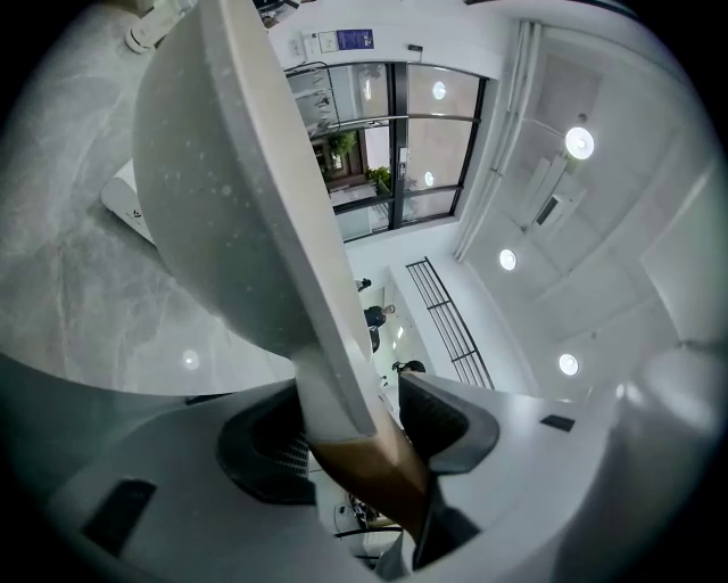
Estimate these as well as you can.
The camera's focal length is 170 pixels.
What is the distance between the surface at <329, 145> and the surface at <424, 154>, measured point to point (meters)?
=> 1.65
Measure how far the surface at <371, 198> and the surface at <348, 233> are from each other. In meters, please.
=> 0.92
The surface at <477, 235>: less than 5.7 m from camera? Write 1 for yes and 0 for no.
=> 1
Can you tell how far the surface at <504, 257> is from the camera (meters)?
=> 3.02
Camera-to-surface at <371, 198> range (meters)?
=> 3.05
